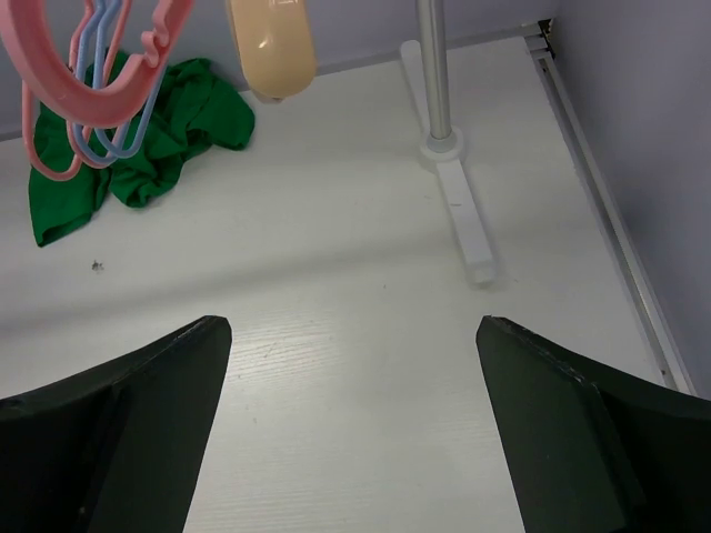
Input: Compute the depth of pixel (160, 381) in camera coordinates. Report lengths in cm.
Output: Around 9.9 cm.
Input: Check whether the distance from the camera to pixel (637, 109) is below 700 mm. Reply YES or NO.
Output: YES.
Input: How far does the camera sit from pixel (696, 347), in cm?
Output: Around 42.6 cm.
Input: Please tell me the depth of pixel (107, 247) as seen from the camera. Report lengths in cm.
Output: Around 58.0 cm.
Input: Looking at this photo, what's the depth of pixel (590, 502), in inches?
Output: Around 3.1 in.
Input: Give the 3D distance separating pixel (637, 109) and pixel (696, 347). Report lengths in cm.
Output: Around 25.4 cm.
